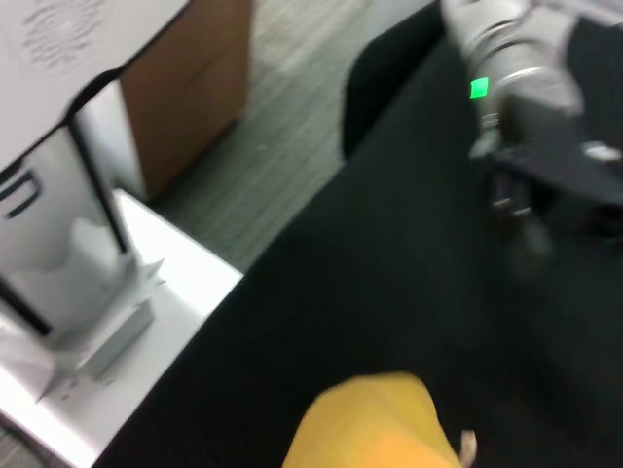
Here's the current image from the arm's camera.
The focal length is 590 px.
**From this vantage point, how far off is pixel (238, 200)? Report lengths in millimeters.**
1340 mm

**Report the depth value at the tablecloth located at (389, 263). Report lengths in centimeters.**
52.0 cm

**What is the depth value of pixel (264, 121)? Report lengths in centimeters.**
144.9 cm

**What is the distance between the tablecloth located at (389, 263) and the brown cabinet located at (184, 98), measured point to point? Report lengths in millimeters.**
742 mm

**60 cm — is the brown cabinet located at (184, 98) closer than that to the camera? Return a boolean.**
false

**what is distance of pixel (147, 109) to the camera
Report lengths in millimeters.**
1040 mm

